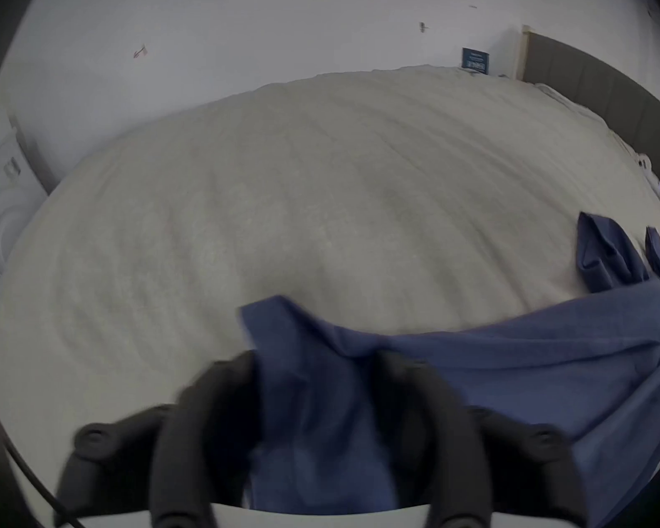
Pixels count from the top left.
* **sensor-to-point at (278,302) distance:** 12.6 cm
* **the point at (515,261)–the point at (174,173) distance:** 34.9 cm
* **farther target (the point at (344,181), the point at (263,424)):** The point at (344,181)
